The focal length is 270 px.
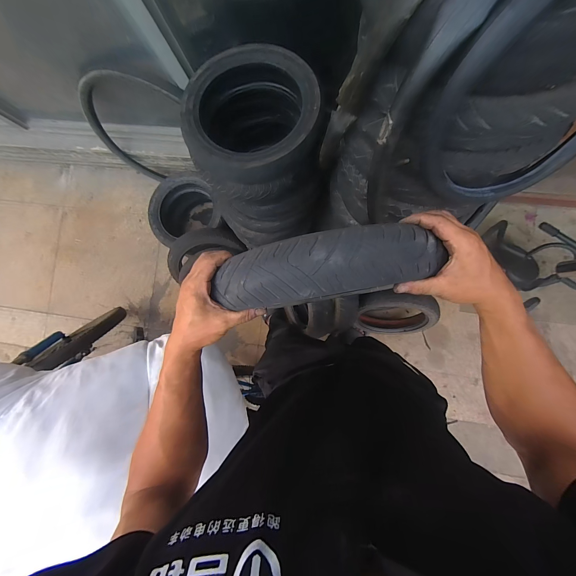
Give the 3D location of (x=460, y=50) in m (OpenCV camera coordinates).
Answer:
(0.190, -0.262, 0.298)

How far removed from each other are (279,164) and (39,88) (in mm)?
1180

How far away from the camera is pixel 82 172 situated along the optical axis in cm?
145.3

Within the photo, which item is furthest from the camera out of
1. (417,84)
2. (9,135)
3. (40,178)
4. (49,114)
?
(40,178)

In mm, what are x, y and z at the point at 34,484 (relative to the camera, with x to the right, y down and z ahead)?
(-489, 379, 523)

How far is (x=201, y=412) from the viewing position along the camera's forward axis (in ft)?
1.19

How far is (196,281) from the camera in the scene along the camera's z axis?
0.32 metres

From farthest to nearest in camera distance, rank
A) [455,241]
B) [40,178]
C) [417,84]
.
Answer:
[40,178] → [417,84] → [455,241]

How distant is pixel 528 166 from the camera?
45.9cm

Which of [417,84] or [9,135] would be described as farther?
[9,135]

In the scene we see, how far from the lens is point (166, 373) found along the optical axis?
326mm

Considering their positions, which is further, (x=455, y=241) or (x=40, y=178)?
(x=40, y=178)

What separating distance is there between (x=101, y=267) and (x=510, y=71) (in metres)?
1.66

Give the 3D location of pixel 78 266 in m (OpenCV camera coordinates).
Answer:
(-1.113, -0.114, 1.438)

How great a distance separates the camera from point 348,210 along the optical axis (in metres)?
0.72

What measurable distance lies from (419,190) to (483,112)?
0.537 feet

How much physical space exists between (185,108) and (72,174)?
4.038 ft

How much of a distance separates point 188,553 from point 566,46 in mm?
580

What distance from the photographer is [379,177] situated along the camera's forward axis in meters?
0.46

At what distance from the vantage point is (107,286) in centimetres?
140.9

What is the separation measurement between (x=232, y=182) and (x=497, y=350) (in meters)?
0.61

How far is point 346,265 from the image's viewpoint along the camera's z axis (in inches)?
10.78

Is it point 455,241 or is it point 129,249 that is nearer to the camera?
point 455,241
